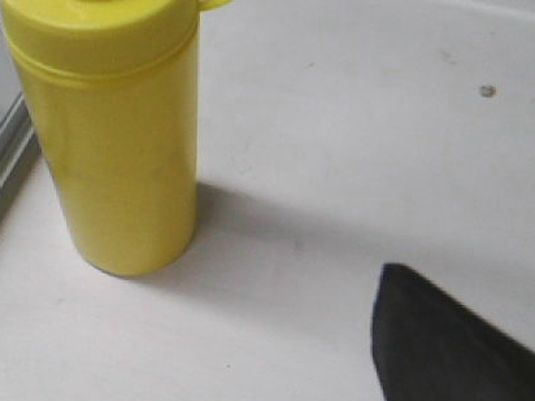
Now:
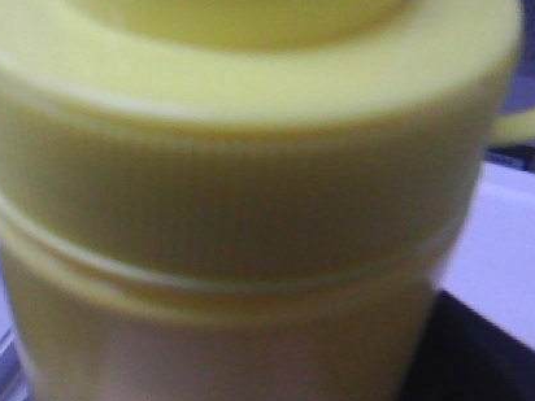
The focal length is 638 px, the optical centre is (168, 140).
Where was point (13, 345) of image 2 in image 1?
[23, 102]
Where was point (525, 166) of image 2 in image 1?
out of view
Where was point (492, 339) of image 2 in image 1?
on the gripper
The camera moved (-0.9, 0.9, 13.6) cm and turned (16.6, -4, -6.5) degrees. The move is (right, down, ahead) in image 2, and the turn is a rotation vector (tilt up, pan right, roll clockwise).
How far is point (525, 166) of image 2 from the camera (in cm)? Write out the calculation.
In image 1: out of view, so can't triangulate
Depth ≈ 30.5 cm
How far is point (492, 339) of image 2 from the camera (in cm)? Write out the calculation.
In image 1: it moves with the camera, so can't triangulate
Depth ≈ 8.7 cm
